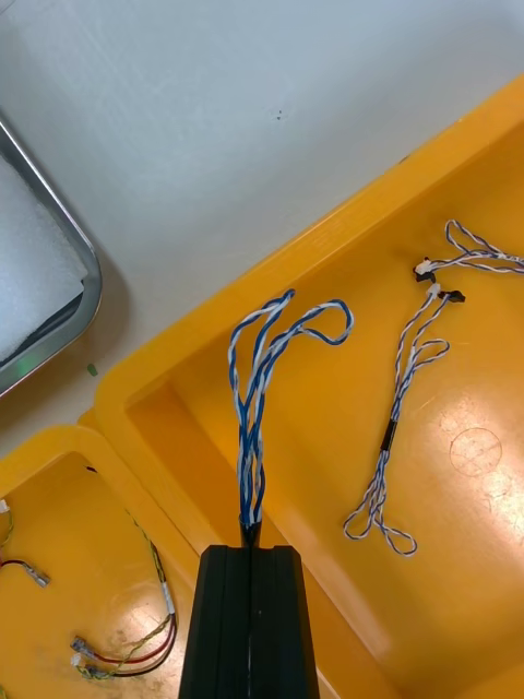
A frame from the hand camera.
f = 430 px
How much farther the spot at (119, 674) is than the spot at (390, 276) from the camera: 5 cm.
The depth of the spot at (109, 399) is 21 cm.
The distance from the camera to the spot at (18, 312) comes out to 27 cm.
The estimated depth of the spot at (425, 81) from the camera is 24 cm.
The camera is separated from the spot at (396, 364) by 26 cm.
The spot at (390, 276) and the spot at (425, 81) are 11 cm apart.
From where the picture was taken, the spot at (124, 672) is about 31 cm away.
